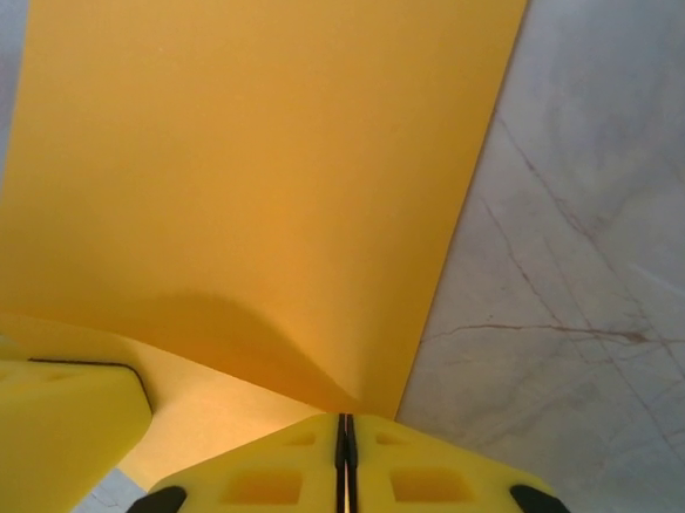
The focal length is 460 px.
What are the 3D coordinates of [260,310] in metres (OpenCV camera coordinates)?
(-0.018, 0.012, 0.102)

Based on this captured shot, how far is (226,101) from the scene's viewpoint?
0.298 ft

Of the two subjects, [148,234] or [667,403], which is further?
[148,234]

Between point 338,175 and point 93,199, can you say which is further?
point 93,199

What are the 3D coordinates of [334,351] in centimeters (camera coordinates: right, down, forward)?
(-0.2, 2.0, 9.4)

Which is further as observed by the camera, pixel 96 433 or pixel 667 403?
pixel 96 433

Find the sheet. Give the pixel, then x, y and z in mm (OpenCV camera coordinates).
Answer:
(251, 157), at (-18, -20, 92)

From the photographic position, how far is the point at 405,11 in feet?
0.221

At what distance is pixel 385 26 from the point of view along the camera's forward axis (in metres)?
0.070

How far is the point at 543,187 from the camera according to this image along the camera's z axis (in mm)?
66

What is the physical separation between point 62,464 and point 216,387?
0.126ft

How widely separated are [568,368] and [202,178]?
79 mm

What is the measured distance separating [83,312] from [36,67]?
64mm

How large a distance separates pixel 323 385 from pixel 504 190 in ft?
0.186

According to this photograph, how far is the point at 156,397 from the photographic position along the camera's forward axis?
127 millimetres

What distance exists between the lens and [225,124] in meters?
0.093

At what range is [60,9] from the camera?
107mm

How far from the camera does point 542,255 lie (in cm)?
6.9
